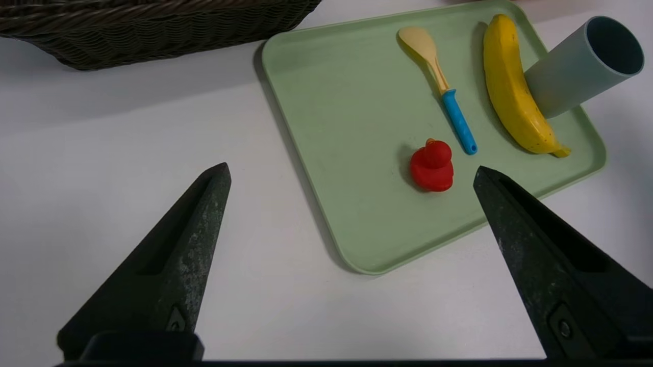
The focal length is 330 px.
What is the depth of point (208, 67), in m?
0.333
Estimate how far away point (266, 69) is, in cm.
33.4
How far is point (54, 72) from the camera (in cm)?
29.5
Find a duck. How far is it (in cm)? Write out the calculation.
Position in the image: (431, 165)
Opposite edges: (431, 139), (431, 191)
Apparent size = 191 − 139 = 52 px
Actual size ≈ 5.2 cm
Depth = focal length × actual size ÷ apparent size = 330 × 5.2 ÷ 52 = 33.0 cm
